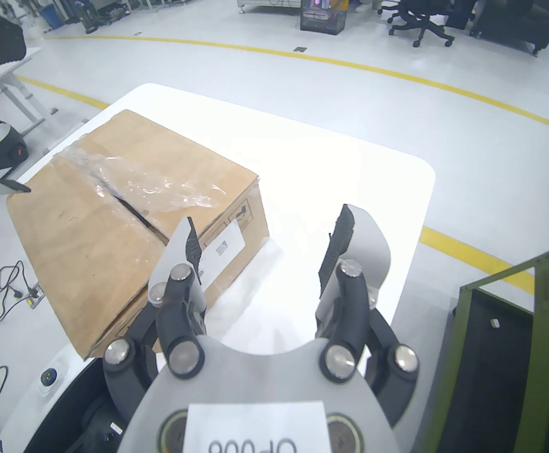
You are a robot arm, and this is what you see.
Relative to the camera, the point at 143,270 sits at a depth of 0.199 m.
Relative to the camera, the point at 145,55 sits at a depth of 2.413 m.
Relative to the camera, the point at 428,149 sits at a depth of 1.271 m.
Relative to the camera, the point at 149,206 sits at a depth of 0.241 m.
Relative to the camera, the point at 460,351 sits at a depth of 0.653 m.
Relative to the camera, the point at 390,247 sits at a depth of 0.352 m.
